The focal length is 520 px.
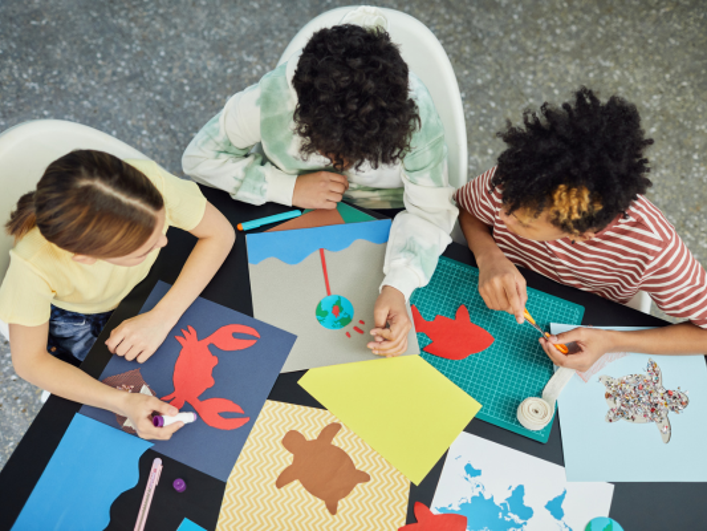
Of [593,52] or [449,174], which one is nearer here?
[449,174]

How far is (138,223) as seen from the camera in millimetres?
784

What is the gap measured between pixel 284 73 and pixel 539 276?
603 mm

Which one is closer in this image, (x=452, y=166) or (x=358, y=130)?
(x=358, y=130)

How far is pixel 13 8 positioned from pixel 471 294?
2040 mm

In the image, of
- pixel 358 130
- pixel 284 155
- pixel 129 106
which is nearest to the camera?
pixel 358 130

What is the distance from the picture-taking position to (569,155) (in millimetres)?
778

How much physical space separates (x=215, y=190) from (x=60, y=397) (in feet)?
1.48

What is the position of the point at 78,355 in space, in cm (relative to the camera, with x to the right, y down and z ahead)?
(-55, 18, 105)

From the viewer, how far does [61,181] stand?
73cm

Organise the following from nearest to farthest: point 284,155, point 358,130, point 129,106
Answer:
point 358,130
point 284,155
point 129,106

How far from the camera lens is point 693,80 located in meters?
1.98

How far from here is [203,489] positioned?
0.78 meters

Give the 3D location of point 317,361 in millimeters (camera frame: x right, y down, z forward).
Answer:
(-60, 160, 864)

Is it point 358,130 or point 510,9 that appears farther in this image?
point 510,9

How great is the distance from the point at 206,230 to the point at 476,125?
1302 mm

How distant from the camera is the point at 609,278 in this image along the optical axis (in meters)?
1.02

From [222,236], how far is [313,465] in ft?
1.38

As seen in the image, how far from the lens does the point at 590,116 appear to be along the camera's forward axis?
0.79 m

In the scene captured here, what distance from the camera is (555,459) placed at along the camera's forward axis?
2.70 feet

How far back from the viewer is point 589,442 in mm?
835

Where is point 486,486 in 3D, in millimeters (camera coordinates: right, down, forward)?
(205, 341, 801)

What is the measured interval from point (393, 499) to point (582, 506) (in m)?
0.29
